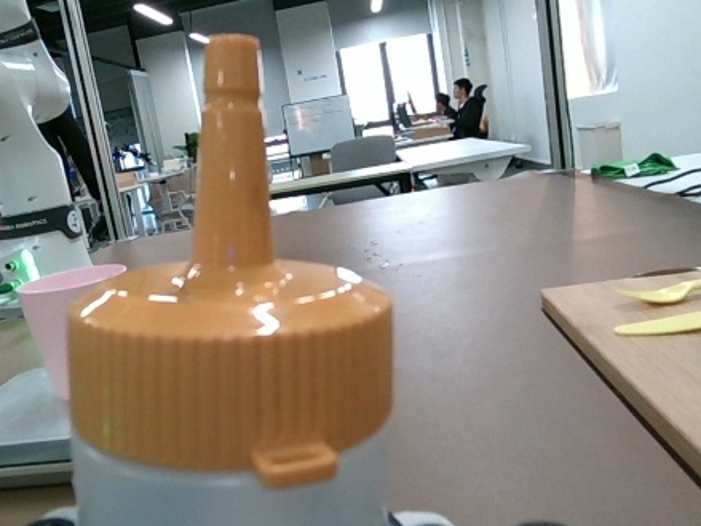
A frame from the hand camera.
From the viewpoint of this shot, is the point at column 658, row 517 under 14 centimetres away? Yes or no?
no
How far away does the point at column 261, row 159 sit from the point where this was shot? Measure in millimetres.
97 millimetres
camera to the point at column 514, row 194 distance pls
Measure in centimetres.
134.2 centimetres
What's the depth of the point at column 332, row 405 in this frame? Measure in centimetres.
8.4 centimetres
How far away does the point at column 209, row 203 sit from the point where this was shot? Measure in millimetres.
94 millimetres
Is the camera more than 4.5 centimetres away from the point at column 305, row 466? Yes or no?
yes
